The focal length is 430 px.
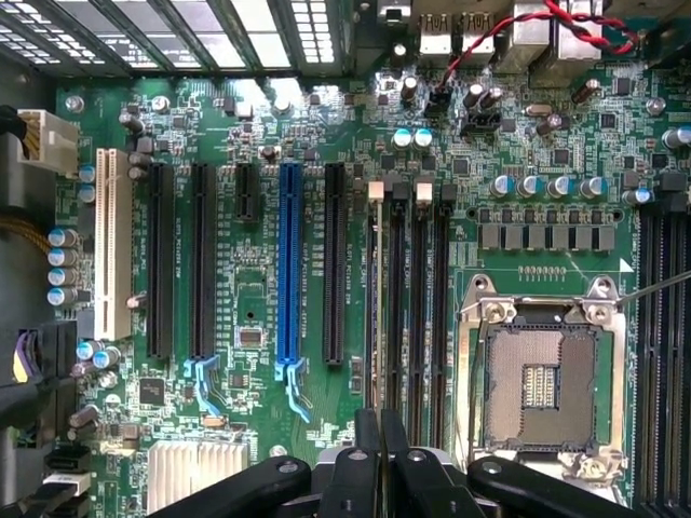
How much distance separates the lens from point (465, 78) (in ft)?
0.645

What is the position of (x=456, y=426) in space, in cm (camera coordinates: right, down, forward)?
(5.2, 7.6, 19.7)

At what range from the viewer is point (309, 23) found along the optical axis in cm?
15.5

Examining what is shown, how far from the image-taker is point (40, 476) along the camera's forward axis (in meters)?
0.200

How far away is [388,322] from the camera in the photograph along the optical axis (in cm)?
19.7

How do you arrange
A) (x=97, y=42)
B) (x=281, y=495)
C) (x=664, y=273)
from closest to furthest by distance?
(x=281, y=495) < (x=97, y=42) < (x=664, y=273)

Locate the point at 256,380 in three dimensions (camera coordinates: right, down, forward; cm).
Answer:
(-4.2, 5.5, 20.2)

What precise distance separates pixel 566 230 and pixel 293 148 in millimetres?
130

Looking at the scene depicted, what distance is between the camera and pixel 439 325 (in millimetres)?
197

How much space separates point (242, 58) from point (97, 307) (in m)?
0.128

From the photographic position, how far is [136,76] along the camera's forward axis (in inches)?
7.89

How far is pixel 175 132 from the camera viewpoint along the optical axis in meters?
0.202

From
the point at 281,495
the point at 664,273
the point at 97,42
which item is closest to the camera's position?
the point at 281,495

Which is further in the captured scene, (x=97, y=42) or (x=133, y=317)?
(x=133, y=317)

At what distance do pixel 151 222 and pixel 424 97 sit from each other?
5.50 inches

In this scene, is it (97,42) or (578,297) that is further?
(578,297)

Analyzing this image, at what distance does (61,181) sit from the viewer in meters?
0.203

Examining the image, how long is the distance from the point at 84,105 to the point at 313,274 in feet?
0.451

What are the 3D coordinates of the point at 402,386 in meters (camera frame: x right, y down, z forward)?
(0.027, 0.057, 0.197)

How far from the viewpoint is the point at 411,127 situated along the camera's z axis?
0.650ft

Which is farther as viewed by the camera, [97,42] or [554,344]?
[554,344]

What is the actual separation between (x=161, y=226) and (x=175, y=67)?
0.074 metres

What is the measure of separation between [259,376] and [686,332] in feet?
0.652
